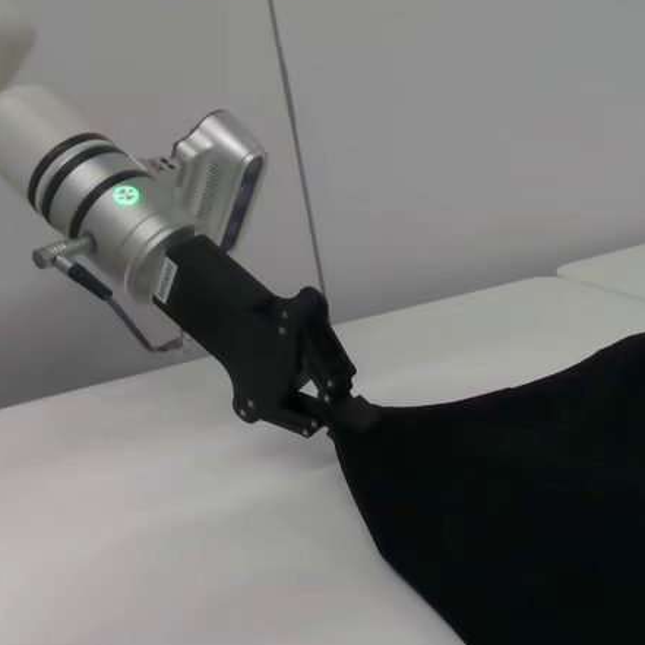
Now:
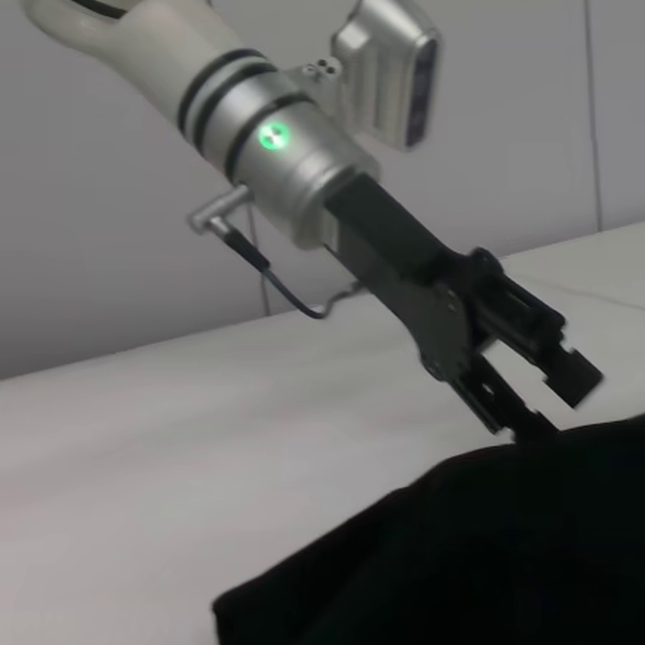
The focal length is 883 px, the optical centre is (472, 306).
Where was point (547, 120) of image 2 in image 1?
[618, 118]
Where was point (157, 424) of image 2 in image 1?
[211, 447]
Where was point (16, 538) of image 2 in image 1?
[62, 576]
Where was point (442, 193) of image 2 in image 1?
[507, 197]
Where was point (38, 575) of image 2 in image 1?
[81, 620]
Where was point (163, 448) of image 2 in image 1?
[216, 474]
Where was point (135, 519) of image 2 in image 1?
[183, 557]
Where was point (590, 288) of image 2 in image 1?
out of view
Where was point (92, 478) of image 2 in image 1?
[143, 508]
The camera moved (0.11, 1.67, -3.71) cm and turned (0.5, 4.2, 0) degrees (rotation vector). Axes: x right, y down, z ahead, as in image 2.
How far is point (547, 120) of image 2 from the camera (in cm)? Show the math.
Same point in image 1: (618, 118)
Lens distortion: small
With the camera's turn undone = (618, 118) rotated by (-0.5, -4.2, 0) degrees = (552, 128)
Disparity in y = 128 - 120 = 8 px, too small to triangulate
Estimated depth: about 97.5 cm
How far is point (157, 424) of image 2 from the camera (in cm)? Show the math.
Same point in image 1: (211, 447)
Lens distortion: small
With the camera's turn undone = (211, 447) rotated by (-0.5, -4.2, 0) degrees = (138, 459)
Disparity in y = 459 - 424 = 35 px
Pixels from centre = 459 - 306 = 153 px
Depth = (focal length * move down - pixels from centre * move ahead) / disparity = (883 * 1.67 - 153 * (-3.71)) / 35 = (1474.61 - (-567.63)) / 35 = 2042.24 / 35 = 58.3 cm
